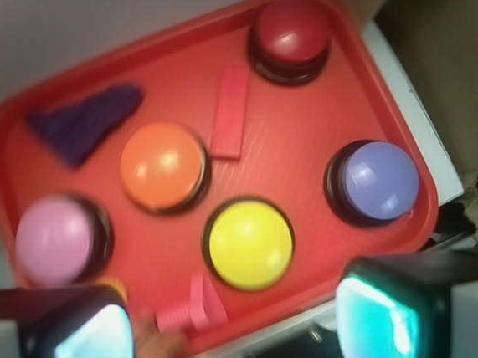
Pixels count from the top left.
will need to grip the block, how wide is it
Report lengths in cm. No need to be exact. Answer in JSON. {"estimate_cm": 3}
what is distance of the block to the camera
Report lengths in cm. No need to be exact. Answer in JSON. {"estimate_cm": 27}
what is distance of the red button to the camera
Report lengths in cm. No need to be exact. Answer in JSON. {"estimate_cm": 25}
